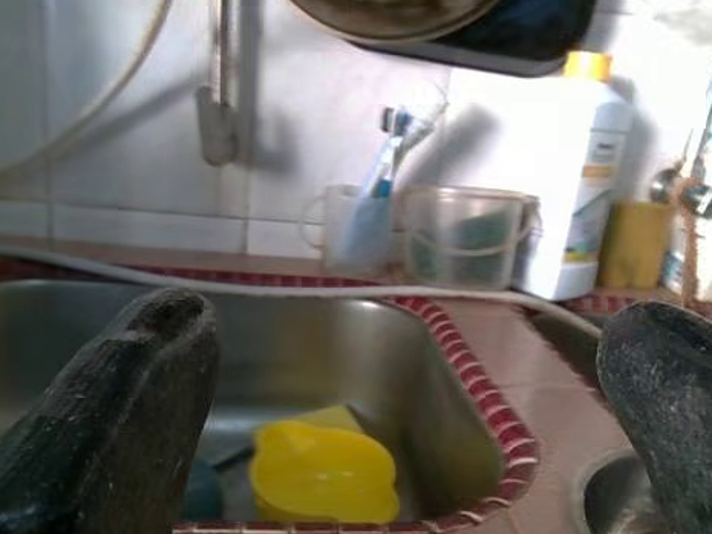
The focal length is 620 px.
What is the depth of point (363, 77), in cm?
59.9
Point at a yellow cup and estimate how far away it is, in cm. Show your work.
Position in the image: (320, 467)
Opposite edges: (250, 470), (394, 474)
Apparent size = √((394 − 250)² + (474 − 470)²) = 144 px
Physical size ≈ 10.7 cm
Distance = focal length × physical size ÷ apparent size = 620 × 10.7 ÷ 144 = 46.1 cm
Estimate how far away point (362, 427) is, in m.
0.569
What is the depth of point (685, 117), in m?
0.647
